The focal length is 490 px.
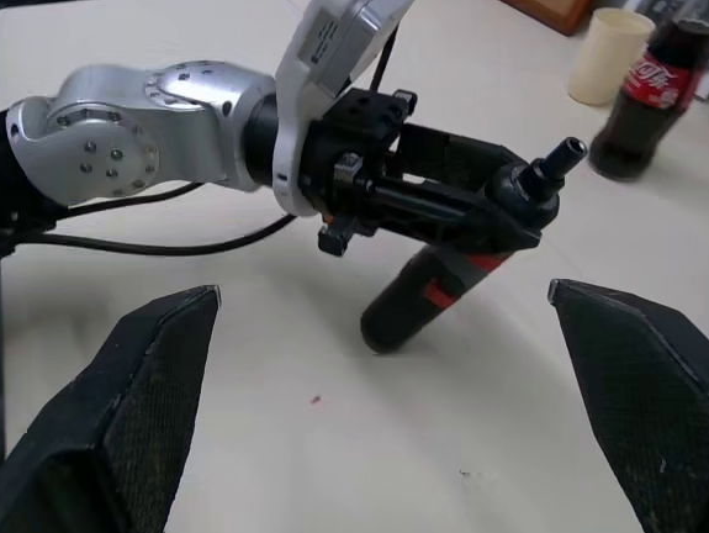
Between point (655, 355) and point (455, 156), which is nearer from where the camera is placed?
point (655, 355)

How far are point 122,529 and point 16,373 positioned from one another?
0.922 ft

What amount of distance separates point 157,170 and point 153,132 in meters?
0.023

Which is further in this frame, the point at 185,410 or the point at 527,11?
the point at 527,11

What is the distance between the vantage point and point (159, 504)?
0.070 m

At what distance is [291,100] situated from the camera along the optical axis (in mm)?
211

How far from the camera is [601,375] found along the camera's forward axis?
3.43 inches

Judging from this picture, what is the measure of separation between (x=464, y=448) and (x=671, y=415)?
0.743ft

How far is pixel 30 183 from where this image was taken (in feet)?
0.766

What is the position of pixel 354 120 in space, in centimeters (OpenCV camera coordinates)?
(0.0, -6.8, 22.5)

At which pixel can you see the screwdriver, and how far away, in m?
(423, 299), 0.262 m

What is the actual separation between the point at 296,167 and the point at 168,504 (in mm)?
177

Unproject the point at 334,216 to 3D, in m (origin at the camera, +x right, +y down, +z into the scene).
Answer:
(-0.010, -0.025, 0.240)

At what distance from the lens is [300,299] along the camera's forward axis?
0.331m

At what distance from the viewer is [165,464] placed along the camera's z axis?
0.238 feet

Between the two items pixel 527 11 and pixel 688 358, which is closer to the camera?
pixel 688 358

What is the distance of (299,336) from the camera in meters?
0.315

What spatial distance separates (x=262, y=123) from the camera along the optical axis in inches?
9.16
